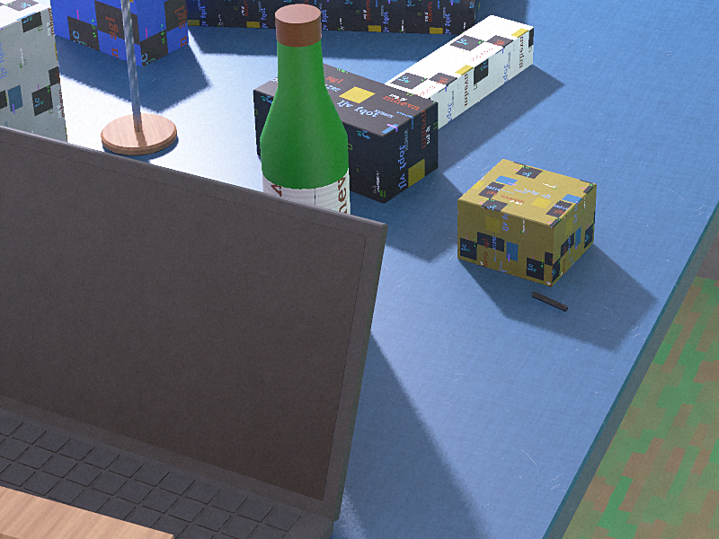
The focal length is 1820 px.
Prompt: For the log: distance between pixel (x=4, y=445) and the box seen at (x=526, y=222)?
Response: Best guess: 40.5 centimetres.

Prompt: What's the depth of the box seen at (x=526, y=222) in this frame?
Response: About 131.2 centimetres.

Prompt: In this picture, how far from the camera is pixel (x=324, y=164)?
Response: 122.3 centimetres from the camera.

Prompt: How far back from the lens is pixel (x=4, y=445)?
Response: Around 116.7 centimetres.

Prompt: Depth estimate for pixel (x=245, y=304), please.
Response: Maybe 110.7 centimetres.

